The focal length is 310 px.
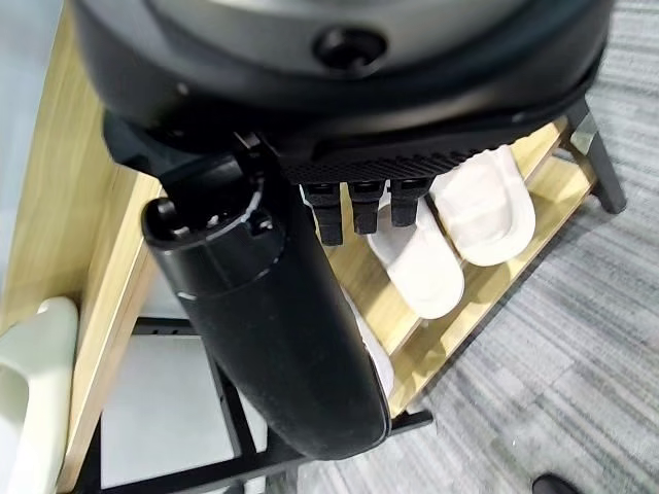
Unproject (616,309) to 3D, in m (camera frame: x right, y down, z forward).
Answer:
(0.491, 0.090, 0.524)

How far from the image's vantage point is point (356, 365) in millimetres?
85

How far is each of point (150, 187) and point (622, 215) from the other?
718 millimetres

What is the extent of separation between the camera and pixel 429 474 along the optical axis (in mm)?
682

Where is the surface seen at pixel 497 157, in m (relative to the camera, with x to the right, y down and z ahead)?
(0.177, -0.103, 0.324)

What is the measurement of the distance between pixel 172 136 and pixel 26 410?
353 millimetres

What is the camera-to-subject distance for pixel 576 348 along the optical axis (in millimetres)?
553

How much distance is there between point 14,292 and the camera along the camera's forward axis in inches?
13.73

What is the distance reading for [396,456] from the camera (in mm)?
742

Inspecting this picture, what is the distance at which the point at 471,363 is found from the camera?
676mm

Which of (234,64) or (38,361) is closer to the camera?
(234,64)

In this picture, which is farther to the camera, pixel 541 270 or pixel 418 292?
pixel 541 270

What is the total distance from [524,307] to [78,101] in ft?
2.480

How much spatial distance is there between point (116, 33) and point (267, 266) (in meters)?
0.041

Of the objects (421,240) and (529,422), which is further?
(529,422)

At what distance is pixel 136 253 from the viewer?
0.195 metres

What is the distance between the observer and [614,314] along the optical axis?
0.525 meters

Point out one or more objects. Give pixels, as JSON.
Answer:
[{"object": "white slippers", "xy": [452, 232]}]
